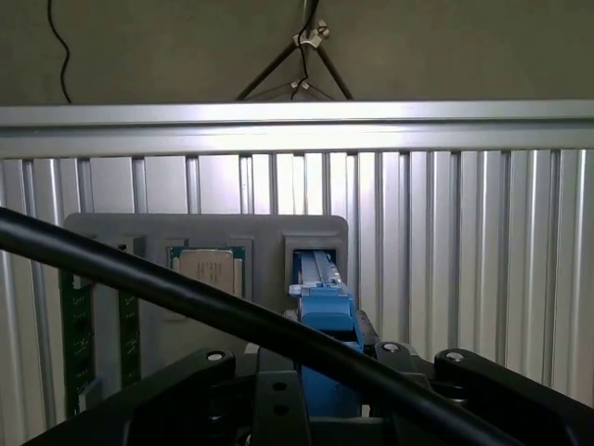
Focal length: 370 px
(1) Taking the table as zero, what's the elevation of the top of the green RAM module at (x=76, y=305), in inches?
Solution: It reaches 1.2 inches.
